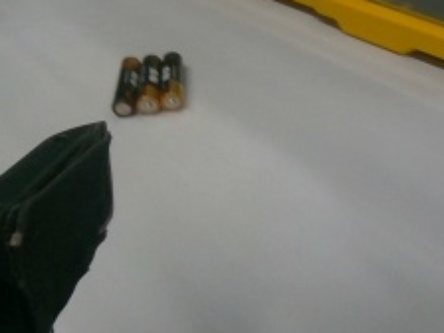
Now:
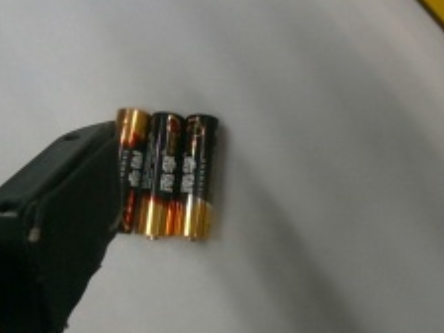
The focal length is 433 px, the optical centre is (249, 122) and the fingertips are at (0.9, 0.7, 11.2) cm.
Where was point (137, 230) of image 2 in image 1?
[138, 111]
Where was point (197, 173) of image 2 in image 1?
[171, 73]
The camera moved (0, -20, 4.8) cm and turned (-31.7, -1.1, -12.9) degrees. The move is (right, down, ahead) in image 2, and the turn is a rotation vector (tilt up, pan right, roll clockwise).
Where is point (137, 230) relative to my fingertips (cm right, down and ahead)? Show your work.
Match in image 1: (138, 111)
Lens distortion: small
Without the rotation = (138, 111) rotated by (31.7, 1.1, 12.9) degrees = (162, -190)
Parallax in y = -190 - 230 = -420 px
Pixels from centre = -190 - 122 = -312 px
Depth = (focal length · move down - pixels from centre · move ahead) / parallax = (433 · (-20) - (-312) · 4.8) / (-420) = (-8660 - (-1497.6)) / (-420) = -7162.4 / (-420) = 17.1 cm
Right of the camera = (x - centre x) · depth / focal length = (137 - 249) · 17.1 / 433 = -4.4 cm
Down from the camera = (y - centre y) · depth / focal length = (230 - 122) · 17.1 / 433 = 4.3 cm
Offset = (right, down, depth) - fingertips = (-4.4, 4.3, 17.1) - (0.9, 0.7, 11.2) = (-5.3, 3.6, 5.9) cm
Would closing now pinch that exact spot? no
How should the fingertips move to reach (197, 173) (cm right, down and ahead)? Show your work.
Match in image 1: (171, 73)
Lens distortion: small
Without the rotation = (171, 73) rotated by (31.7, 1.1, 12.9) degrees = (208, -238)
Parallax in y = -238 - 173 = -411 px
Pixels from centre = -238 - 122 = -360 px
Depth = (focal length · move down - pixels from centre · move ahead) / parallax = (433 · (-20) - (-360) · 4.8) / (-411) = (-8660 - (-1728)) / (-411) = -6932 / (-411) = 16.9 cm
Right of the camera = (x - centre x) · depth / focal length = (197 - 249) · 16.9 / 433 = -2.0 cm
Down from the camera = (y - centre y) · depth / focal length = (173 - 122) · 16.9 / 433 = 2.0 cm
Offset = (right, down, depth) - fingertips = (-2.0, 2.0, 16.9) - (0.9, 0.7, 11.2) = (-2.9, 1.3, 5.7) cm
Would closing now pinch that exact spot? no
